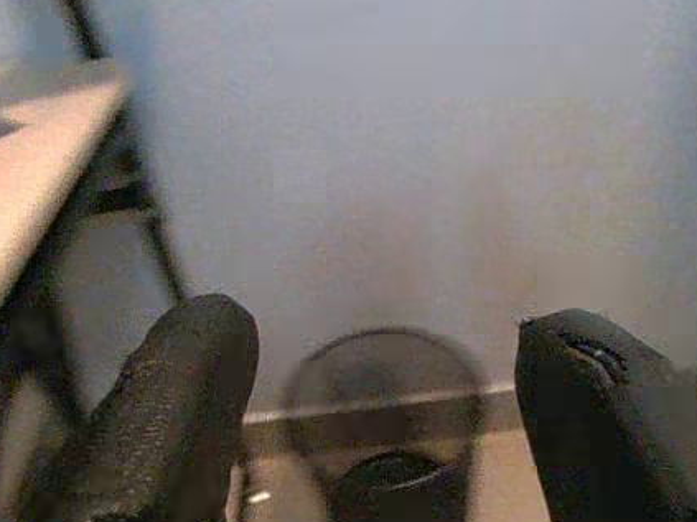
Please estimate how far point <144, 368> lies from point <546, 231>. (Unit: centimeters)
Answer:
82.3
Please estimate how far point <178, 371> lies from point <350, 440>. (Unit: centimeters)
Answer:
97.0
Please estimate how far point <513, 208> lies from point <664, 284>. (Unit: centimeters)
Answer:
26.0
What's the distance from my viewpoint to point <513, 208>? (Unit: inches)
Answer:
32.6
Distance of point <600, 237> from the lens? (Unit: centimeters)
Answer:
86.4
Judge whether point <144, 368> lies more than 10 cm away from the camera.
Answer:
No
